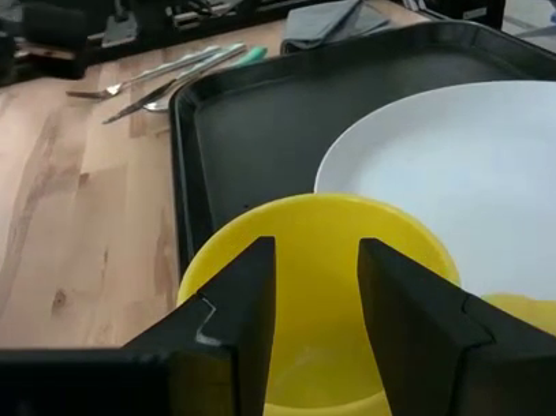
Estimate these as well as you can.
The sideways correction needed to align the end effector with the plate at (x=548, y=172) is 17 cm to the right.
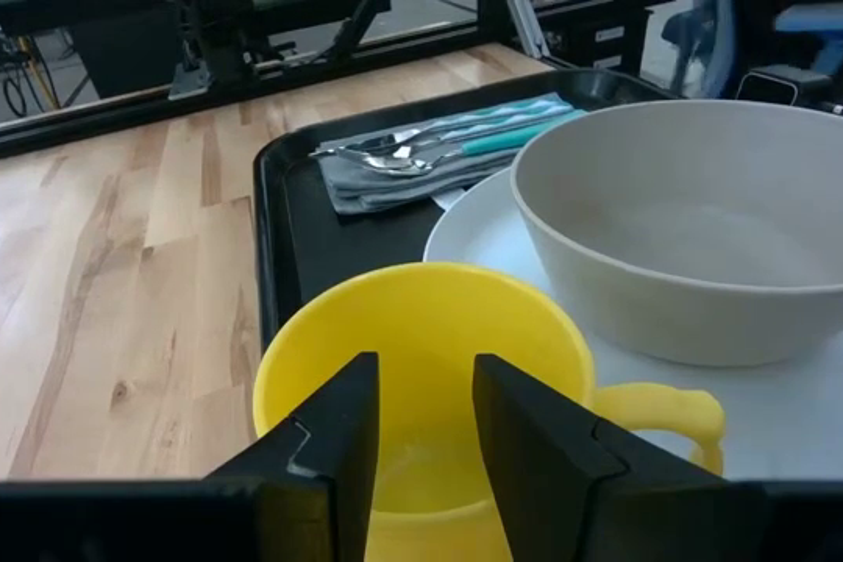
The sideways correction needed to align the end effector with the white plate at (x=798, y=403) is 16 cm to the right.
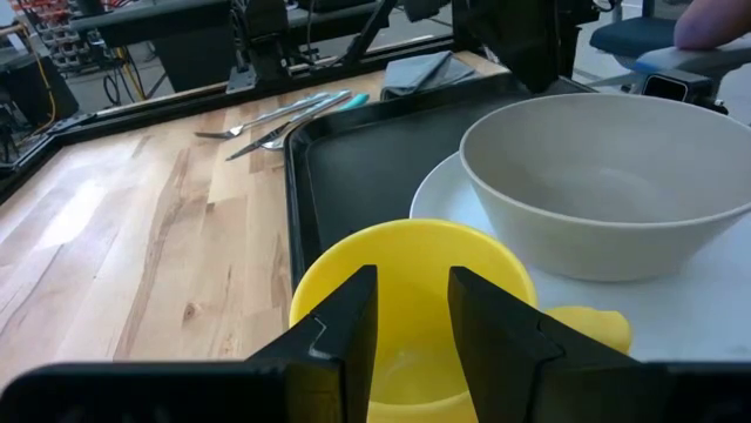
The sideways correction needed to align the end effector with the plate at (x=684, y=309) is 16 cm to the right.
